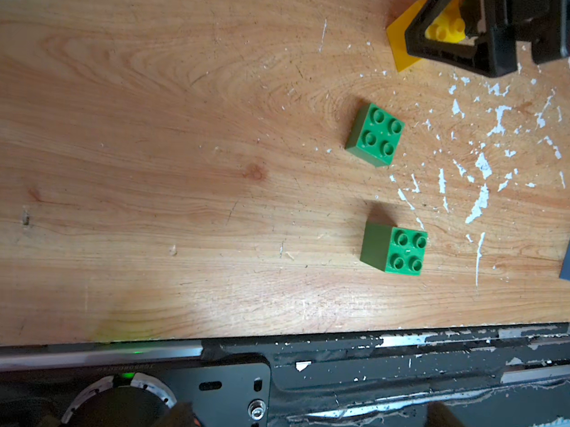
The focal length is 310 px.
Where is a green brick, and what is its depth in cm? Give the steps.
Location: (376, 132)
Edge pixels: (353, 126), (397, 144)
Apparent size = √((397 - 353)² + (144 - 126)²) = 48 px
Real size ≈ 3.5 cm
Distance = focal length × real size / apparent size = 310 × 3.5 / 48 = 22.6 cm
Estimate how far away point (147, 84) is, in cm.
18.8
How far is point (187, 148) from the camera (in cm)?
20.0
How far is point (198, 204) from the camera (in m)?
0.207
